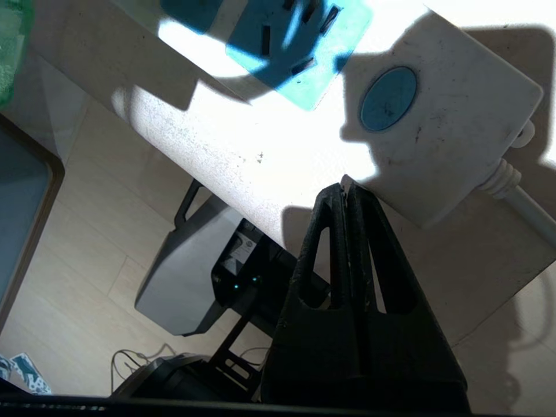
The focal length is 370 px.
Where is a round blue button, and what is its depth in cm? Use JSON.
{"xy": [388, 98], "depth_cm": 11.3}
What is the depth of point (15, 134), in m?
0.866
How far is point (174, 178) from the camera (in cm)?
86.6
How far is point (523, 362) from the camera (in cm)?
91.3
